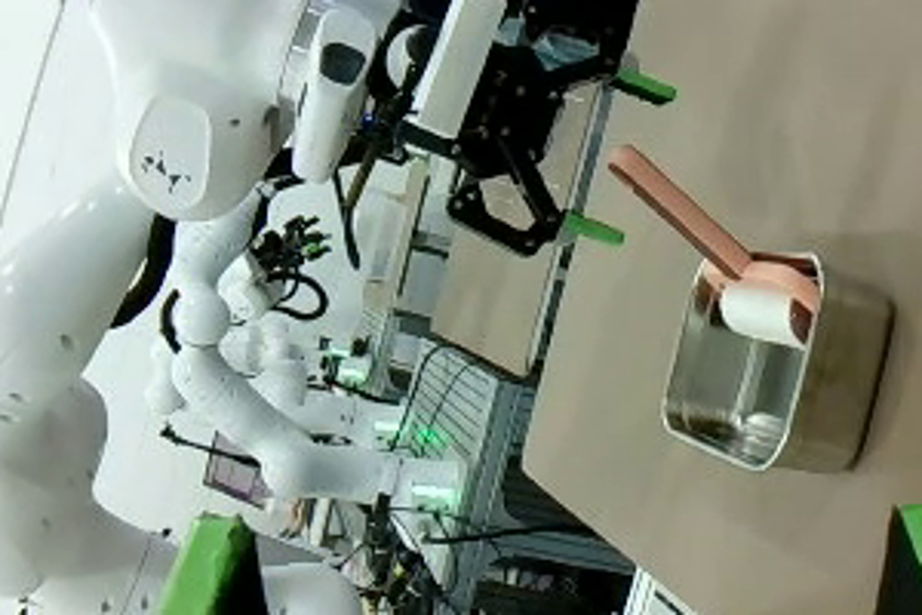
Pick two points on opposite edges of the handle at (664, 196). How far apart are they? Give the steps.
Physical span ≈ 10.7 cm
Edge pixels: (613, 151), (746, 269)
Apparent span = √((746 − 613)² + (269 − 151)²) = 178 px
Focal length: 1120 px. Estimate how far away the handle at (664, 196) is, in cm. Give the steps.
Distance = focal length × physical span / apparent span = 1120 × 10.7 / 178 = 67.3 cm
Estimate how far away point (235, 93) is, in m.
0.62
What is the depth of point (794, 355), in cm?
70.9
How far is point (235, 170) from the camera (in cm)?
64.9
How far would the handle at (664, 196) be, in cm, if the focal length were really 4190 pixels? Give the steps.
Distance = focal length × physical span / apparent span = 4190 × 10.7 / 178 = 251.9 cm
